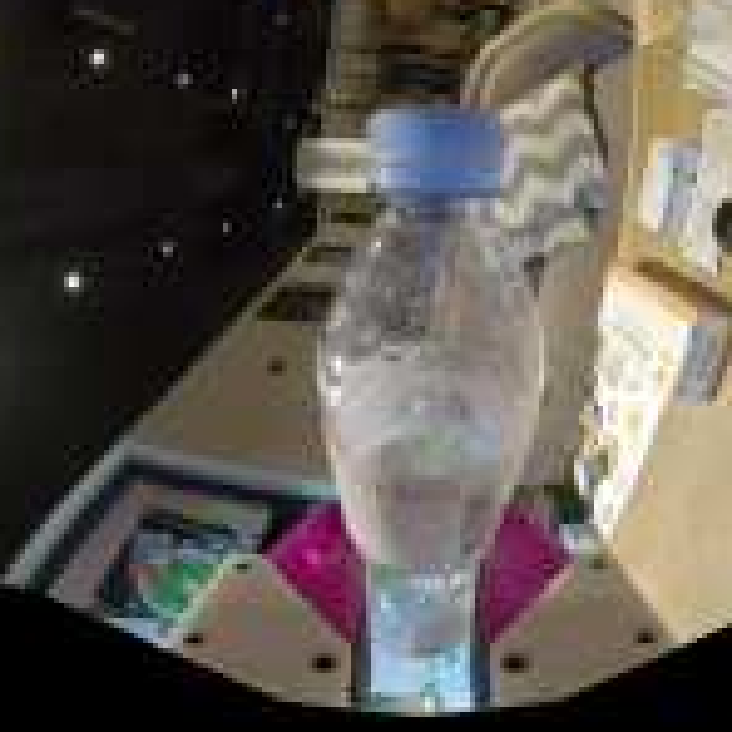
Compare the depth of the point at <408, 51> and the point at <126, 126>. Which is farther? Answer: the point at <408, 51>
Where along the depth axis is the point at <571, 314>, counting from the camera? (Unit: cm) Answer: about 107.7 centimetres
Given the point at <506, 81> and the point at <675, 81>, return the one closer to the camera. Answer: the point at <675, 81>
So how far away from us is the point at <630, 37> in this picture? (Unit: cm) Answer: about 61.8 centimetres
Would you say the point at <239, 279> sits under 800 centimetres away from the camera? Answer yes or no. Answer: yes
